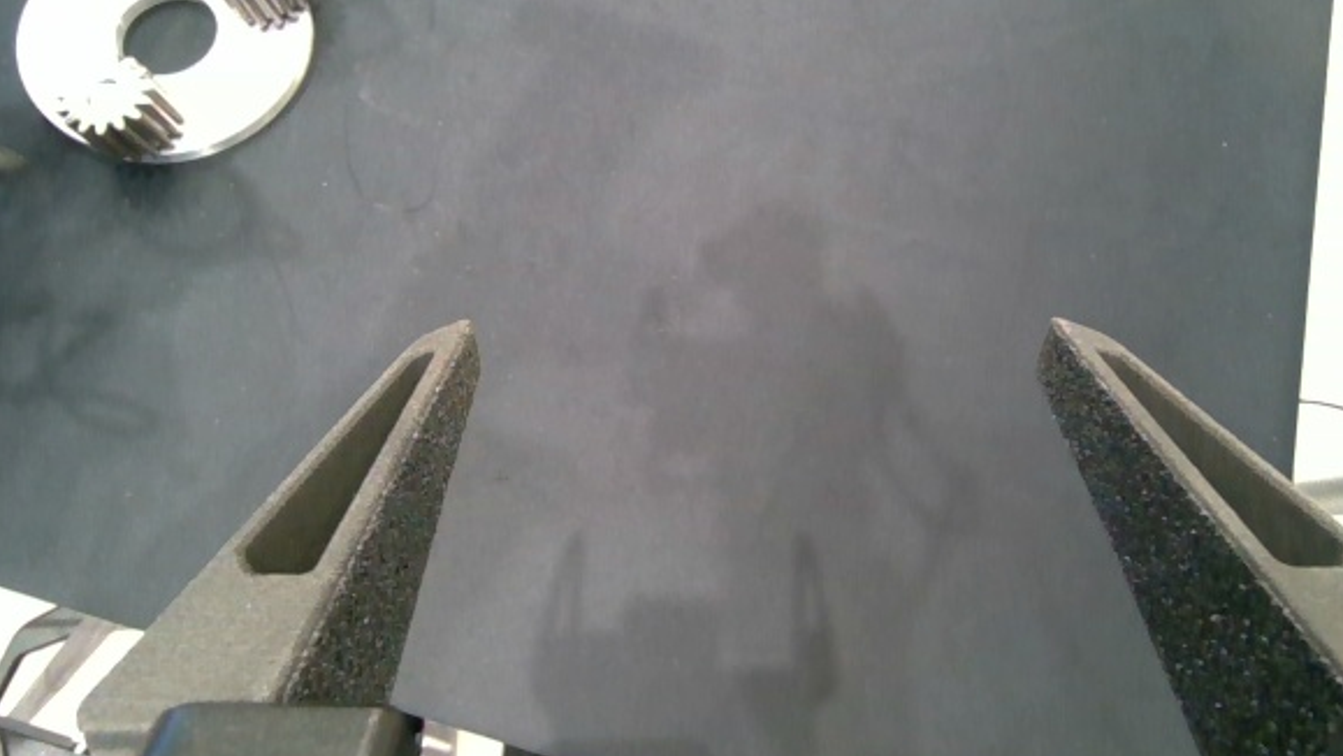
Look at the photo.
Q1. Before the grasp: does the gear at pixel (x=119, y=112) fit within a 1 inch grip aperture? Answer yes or no.
A1. No

